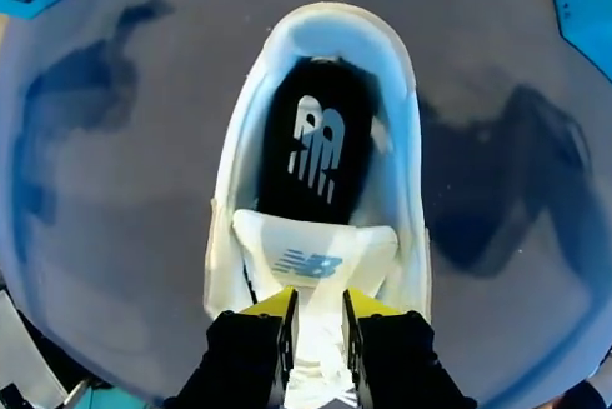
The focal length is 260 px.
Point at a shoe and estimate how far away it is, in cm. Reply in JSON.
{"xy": [319, 204], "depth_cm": 15.2}
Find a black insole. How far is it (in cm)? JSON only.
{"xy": [319, 144], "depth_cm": 14.5}
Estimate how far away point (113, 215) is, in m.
0.200
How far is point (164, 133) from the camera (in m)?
0.185
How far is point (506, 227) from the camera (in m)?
0.200
